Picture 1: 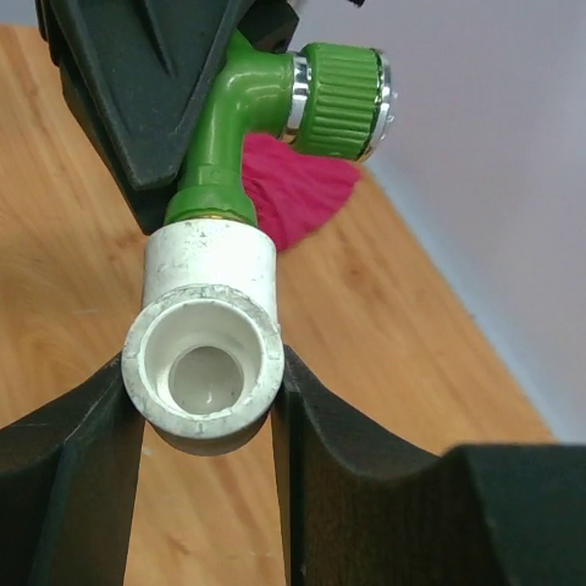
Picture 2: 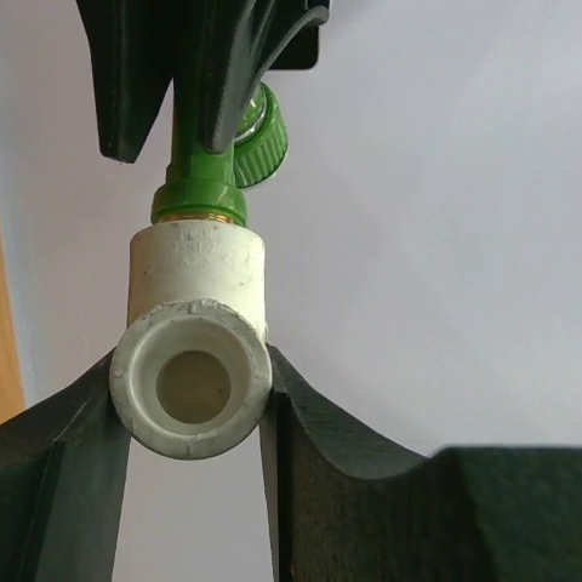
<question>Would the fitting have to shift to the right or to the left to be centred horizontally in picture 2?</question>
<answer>Right.</answer>
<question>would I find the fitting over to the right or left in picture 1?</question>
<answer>Left.</answer>
